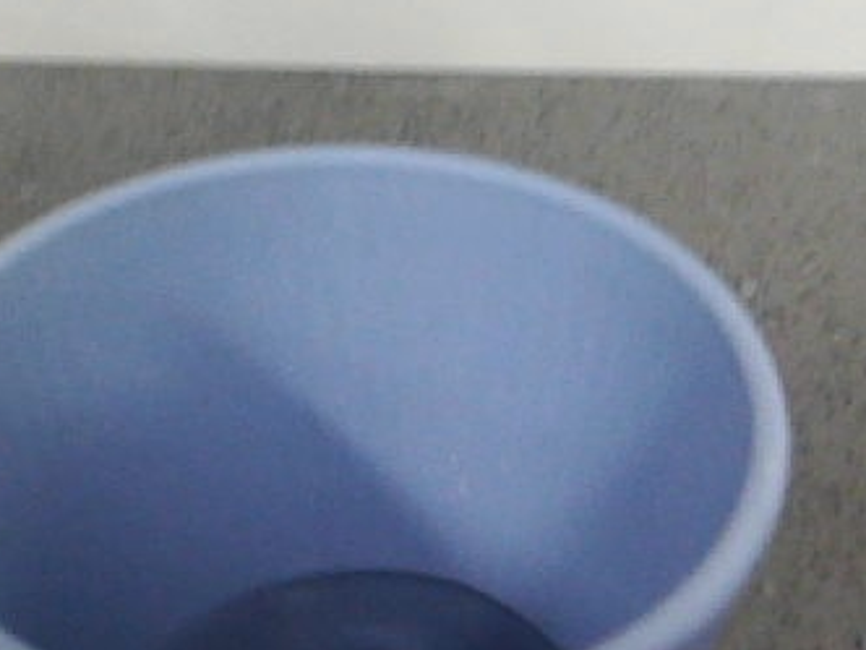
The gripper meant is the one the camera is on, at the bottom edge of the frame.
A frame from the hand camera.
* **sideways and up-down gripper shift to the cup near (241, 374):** 2.4 cm left, 0.4 cm up
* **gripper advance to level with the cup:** 4.9 cm
